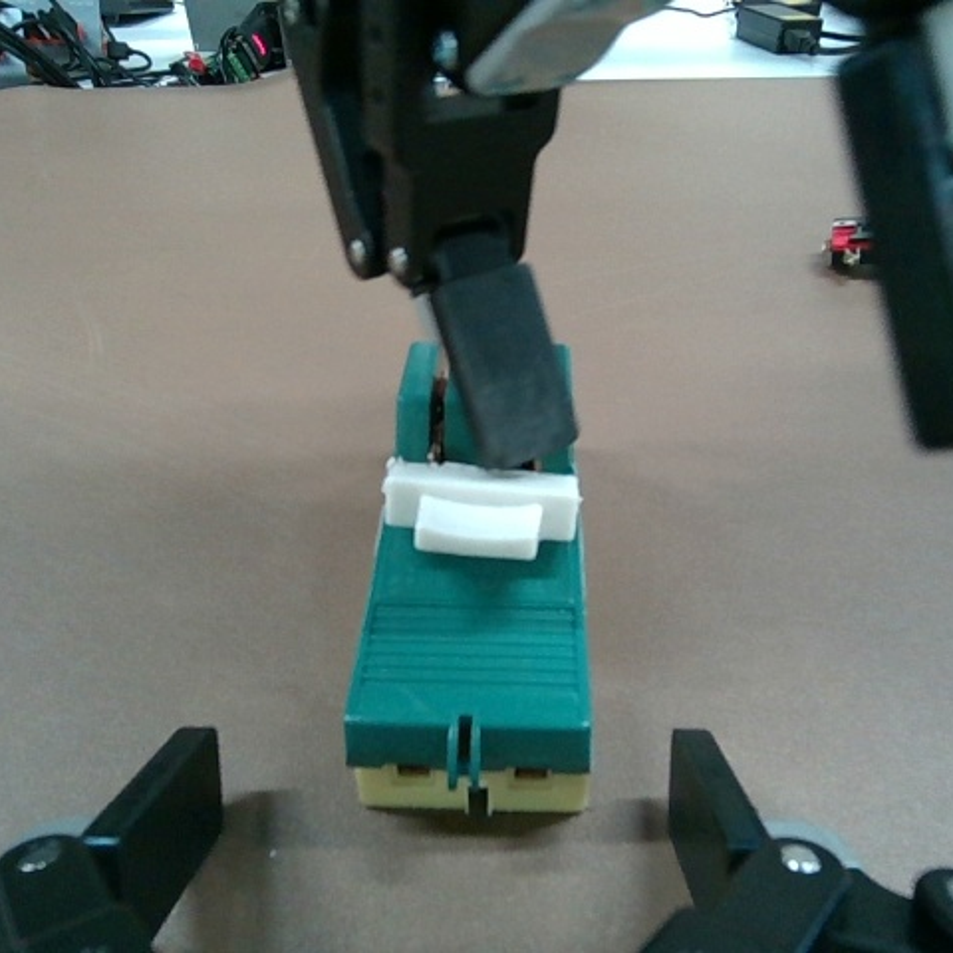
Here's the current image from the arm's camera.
Which way, up or down in the wrist camera picture, should the jaws move so they point straight at the switch at column 473, row 636?

Camera frame says up.

Guess how far the switch at column 473, row 636 is from the lens. (Unit: inches)

Depth: 5.7 inches.

